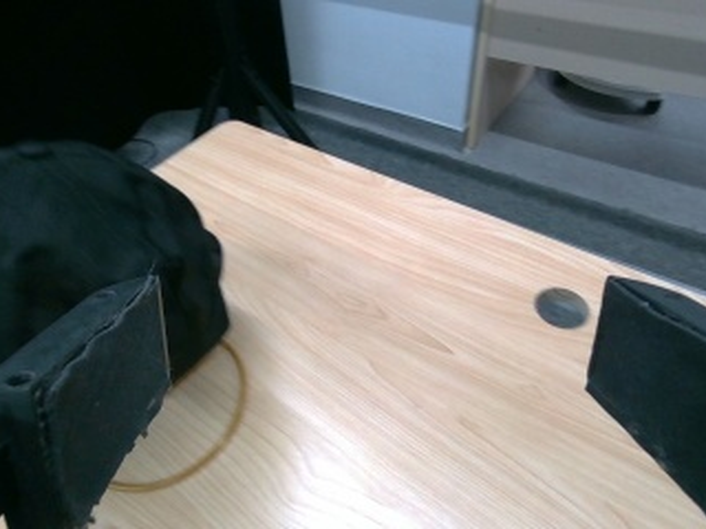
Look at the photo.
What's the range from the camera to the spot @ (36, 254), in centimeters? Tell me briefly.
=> Around 22.2 centimeters.
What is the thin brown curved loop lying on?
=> The loop is lying on the light wood-grain tabletop.
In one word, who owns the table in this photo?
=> Unknown
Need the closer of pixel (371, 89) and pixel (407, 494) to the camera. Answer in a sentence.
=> Pixel (407, 494) sits closer.
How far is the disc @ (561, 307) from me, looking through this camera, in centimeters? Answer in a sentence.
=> I'd say 47.1 centimeters.
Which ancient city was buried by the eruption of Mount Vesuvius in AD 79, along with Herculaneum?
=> Pompeii
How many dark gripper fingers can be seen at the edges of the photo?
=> There are two gripper fingers.
